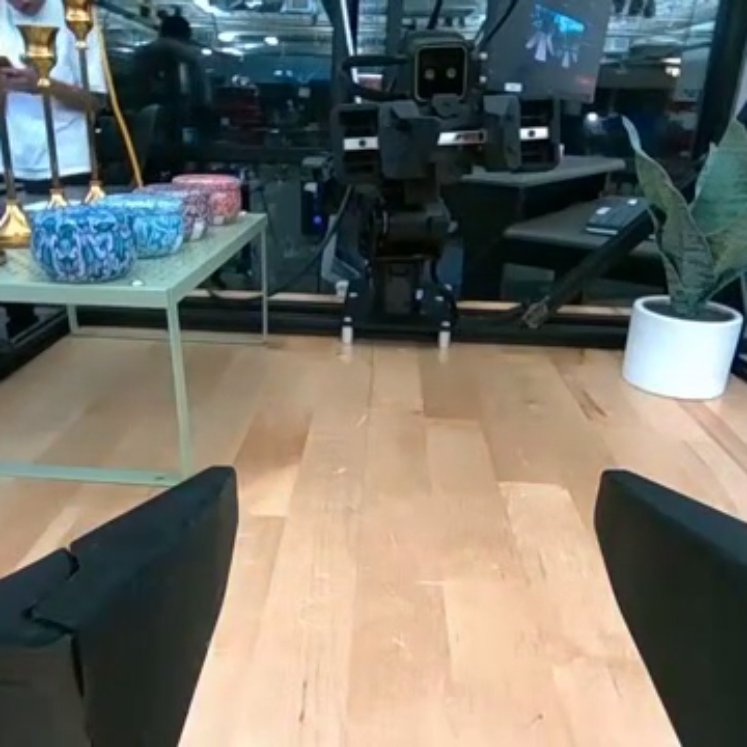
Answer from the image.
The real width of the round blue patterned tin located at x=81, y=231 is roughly 5.9 centimetres.
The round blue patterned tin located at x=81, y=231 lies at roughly 40.4 centimetres from the camera.
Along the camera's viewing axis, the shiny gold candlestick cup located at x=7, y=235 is 50.3 centimetres out.
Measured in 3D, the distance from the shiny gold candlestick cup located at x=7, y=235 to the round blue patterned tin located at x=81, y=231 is 14.0 centimetres.
